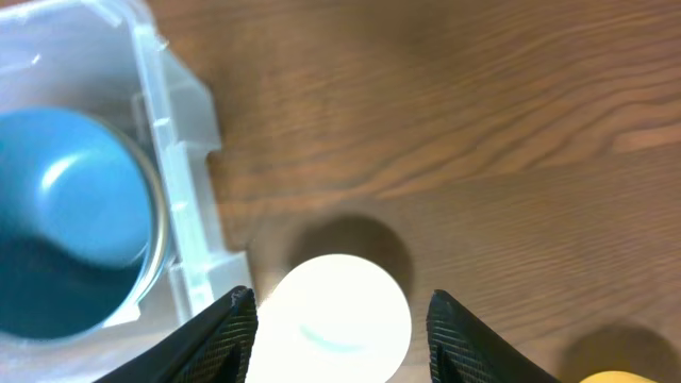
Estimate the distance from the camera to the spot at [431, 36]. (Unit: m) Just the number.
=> 0.32
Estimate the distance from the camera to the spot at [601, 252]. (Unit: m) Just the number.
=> 0.32
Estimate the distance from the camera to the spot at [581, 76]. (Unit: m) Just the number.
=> 0.32
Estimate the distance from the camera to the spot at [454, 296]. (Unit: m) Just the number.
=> 0.33
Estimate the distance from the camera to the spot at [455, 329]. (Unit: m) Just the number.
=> 0.07
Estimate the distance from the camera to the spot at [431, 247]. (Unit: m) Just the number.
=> 0.33
